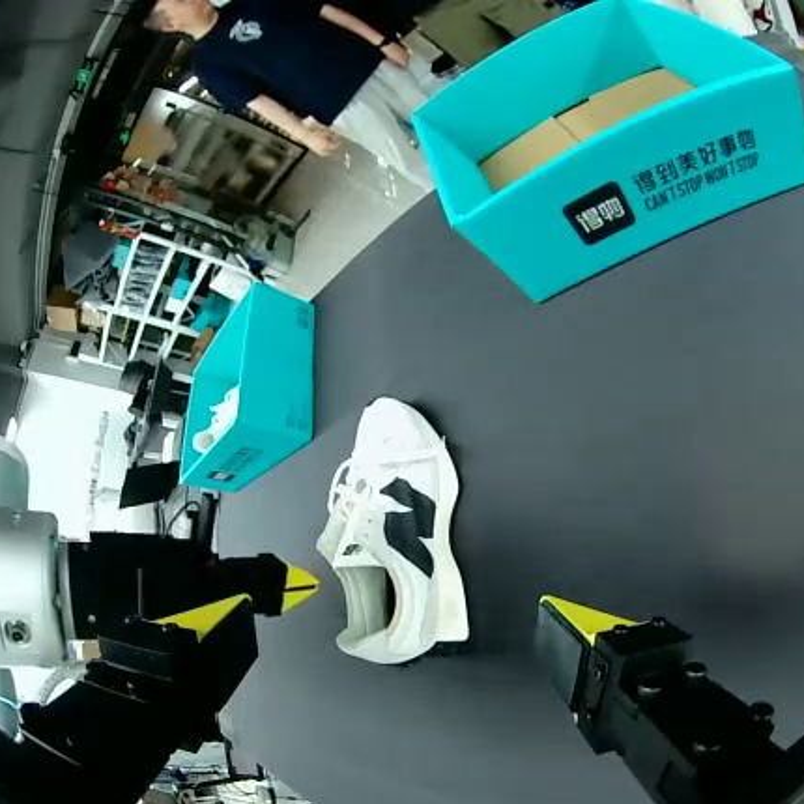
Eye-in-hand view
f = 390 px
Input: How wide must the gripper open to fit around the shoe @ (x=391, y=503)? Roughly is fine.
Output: Looks like 5 inches.
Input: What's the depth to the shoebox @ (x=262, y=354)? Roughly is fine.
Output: The depth is 24 inches.
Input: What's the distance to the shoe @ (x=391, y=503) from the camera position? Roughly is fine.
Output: 15 inches.
